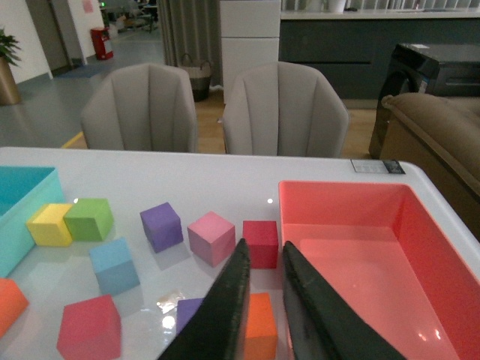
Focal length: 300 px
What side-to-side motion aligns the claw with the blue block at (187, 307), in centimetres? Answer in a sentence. I need to move sideways to line up with the blue block at (187, 307), and the move is 7.9 cm left.
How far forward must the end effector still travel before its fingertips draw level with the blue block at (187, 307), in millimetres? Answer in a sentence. Projected onto the approach axis, the distance from the fingertips to the blue block at (187, 307) comes to 187 mm.
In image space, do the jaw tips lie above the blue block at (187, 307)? Yes.
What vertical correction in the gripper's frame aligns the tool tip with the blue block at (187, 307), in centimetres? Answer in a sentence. The up/down offset of the blue block at (187, 307) from the tool axis, in the tool frame, is 27.6 cm down.
